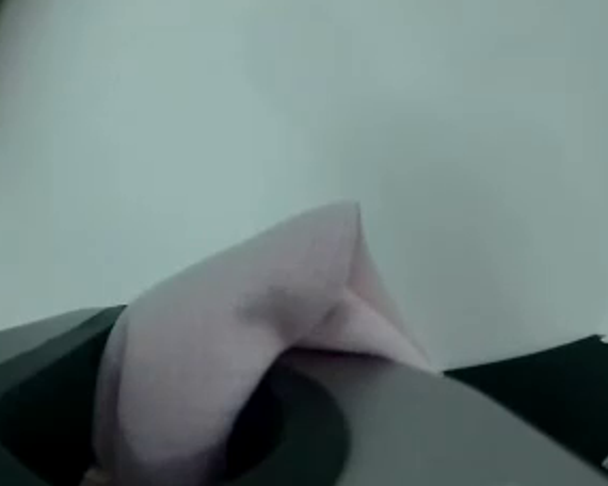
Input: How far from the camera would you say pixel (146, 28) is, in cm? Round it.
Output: 85
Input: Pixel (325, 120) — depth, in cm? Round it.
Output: 83
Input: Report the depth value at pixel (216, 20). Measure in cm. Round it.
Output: 80
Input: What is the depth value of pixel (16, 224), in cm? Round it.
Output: 149
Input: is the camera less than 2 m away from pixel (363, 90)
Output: Yes.
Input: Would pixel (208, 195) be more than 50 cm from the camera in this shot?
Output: Yes.
